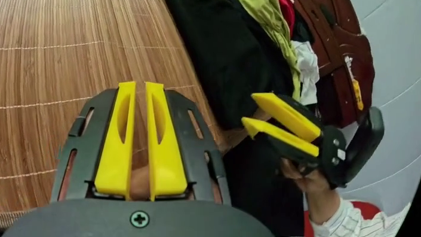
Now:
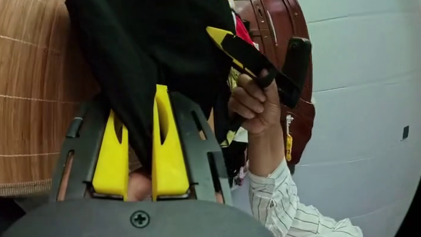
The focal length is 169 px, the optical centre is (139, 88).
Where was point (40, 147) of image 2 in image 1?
[24, 162]
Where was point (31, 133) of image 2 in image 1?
[11, 148]
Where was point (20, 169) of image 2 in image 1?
[3, 194]
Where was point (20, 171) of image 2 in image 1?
[4, 197]
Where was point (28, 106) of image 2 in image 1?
[4, 115]
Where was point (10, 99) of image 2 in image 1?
out of view
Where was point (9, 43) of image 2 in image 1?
out of view
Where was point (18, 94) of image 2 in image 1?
out of view
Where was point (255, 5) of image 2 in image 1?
out of view
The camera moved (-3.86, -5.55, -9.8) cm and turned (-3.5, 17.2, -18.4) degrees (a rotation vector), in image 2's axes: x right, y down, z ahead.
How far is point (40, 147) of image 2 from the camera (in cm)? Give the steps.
Same point in image 1: (24, 162)
Lens distortion: too large to triangulate
Estimated depth ~ 19.8 cm
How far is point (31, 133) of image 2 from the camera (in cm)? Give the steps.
Same point in image 1: (11, 148)
Lens distortion: too large to triangulate
Estimated depth ~ 19.2 cm
